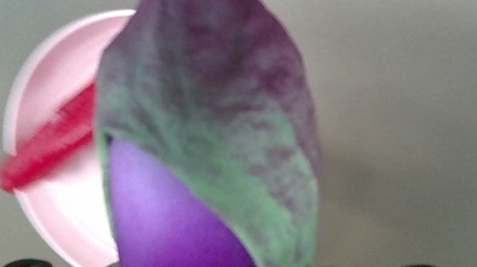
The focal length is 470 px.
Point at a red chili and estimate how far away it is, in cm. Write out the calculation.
Pixel: (67, 132)
Opposite edges: (40, 127), (67, 156)
Size in pixels = √((67 - 40)² + (156 - 127)²) = 40 px
Physical size ≈ 2.7 cm
Distance = focal length · physical size / size in pixels = 470 · 2.7 / 40 = 31.7 cm
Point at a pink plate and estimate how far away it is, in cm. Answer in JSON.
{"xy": [63, 204], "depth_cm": 33.4}
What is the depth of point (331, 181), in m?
0.312
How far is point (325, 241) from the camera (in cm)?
32.2
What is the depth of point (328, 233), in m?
0.320
